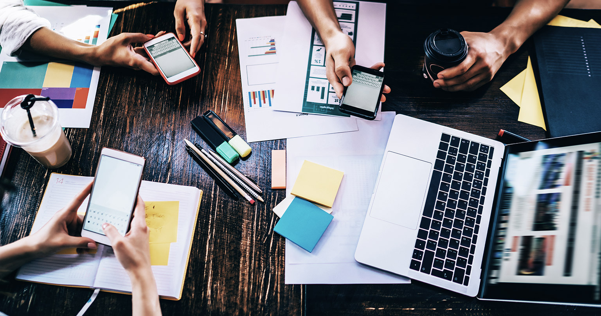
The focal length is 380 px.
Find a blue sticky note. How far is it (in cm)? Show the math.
Position in the image: (303, 223)
Endpoints: (275, 225), (331, 221)
Span in the image = √((331 − 275)² + (225 − 221)²) = 56 px
Physical span ≈ 9.7 cm
Depth = focal length × physical span / span in the image = 380 × 9.7 / 56 = 65.8 cm
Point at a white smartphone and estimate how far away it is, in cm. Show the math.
Position in the image: (112, 194)
Endpoints: (98, 242), (126, 153)
Span in the image = √((126 − 98)² + (242 − 153)²) = 93 px
Physical span ≈ 15.3 cm
Depth = focal length × physical span / span in the image = 380 × 15.3 / 93 = 62.5 cm
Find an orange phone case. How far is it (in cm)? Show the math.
Position in the image: (161, 72)
Endpoints: (151, 40), (191, 77)
Span in the image = √((191 − 151)² + (77 − 40)²) = 54 px
Physical span ≈ 10.7 cm
Depth = focal length × physical span / span in the image = 380 × 10.7 / 54 = 75.3 cm
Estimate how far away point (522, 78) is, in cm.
75.6
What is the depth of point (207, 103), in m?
0.737
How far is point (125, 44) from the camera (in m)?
0.743
